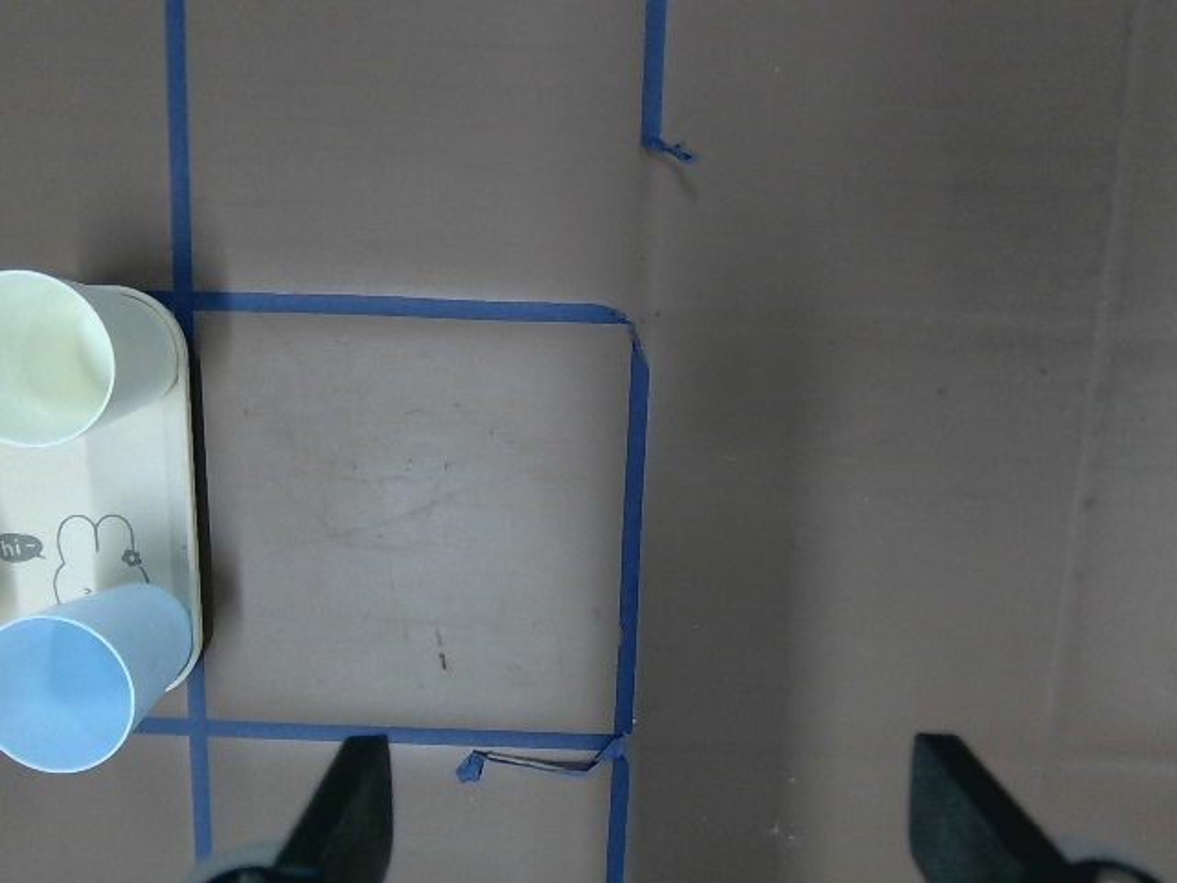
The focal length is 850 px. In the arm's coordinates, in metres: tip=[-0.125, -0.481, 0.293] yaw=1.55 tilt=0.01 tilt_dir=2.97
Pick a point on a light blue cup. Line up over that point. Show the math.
Light blue cup: pixel (87, 663)
Going straight down, the gripper lands at: (619, 494)
Error right in the picture: about -0.286 m
Error up in the picture: about -0.082 m
Picture right, in the arm's axes = (cos(yaw), sin(yaw)) = (cos(1.55), sin(1.55)) = (0.021, 1.000)
Picture up, in the arm's axes = (-sin(yaw), cos(yaw)) = (-1.000, 0.021)
Move = error right * picture right + error up * picture up = -0.286 * (0.021, 1.000) + (-0.082) * (-1.000, 0.021) = (0.076, -0.288) m
Goal = tip + move = (-0.125, -0.481) + (0.076, -0.288) = (-0.049, -0.769) m
Length of the move = sqrt(0.076^2 + (-0.288)^2) = 0.298 m
Lined up already (within 0.02 m)? 0.298 >= 0.02, so no
